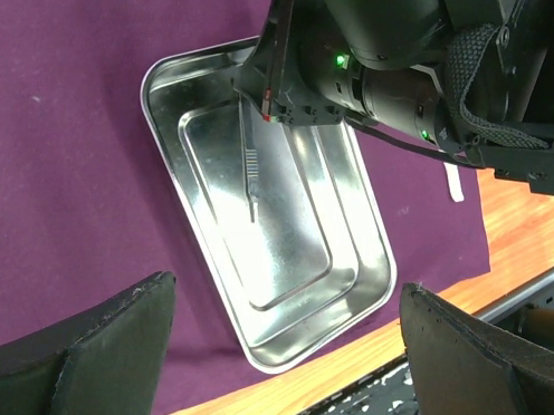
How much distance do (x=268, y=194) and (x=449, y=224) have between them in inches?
8.94

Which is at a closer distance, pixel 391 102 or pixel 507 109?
pixel 507 109

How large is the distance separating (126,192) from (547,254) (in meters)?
0.557

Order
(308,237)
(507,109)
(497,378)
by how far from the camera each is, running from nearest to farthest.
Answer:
(497,378)
(507,109)
(308,237)

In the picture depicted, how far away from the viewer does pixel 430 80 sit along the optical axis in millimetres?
187

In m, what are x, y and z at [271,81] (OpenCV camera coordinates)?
(-0.003, -0.075, 0.267)

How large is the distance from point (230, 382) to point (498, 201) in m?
0.394

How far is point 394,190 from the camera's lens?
1.464 ft

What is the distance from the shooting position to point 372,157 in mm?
432

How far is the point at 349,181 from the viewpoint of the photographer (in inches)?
15.54

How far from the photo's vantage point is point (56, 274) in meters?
0.294

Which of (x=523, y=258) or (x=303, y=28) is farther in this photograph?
(x=523, y=258)

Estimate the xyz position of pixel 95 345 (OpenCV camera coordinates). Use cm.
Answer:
(-3.7, 2.8, 8.9)

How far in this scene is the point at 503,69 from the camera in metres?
0.157

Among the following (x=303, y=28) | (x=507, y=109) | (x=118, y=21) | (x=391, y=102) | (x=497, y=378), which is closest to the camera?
(x=497, y=378)

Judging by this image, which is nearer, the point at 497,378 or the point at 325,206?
the point at 497,378

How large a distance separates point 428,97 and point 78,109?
0.232m

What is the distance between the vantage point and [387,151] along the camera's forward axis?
44.1 centimetres

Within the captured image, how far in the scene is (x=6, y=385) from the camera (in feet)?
0.199

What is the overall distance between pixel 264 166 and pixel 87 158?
0.138m

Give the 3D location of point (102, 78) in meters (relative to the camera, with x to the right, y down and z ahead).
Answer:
(-0.122, -0.090, 0.311)

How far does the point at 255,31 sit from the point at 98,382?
33.6 cm

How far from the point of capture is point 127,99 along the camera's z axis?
0.320m
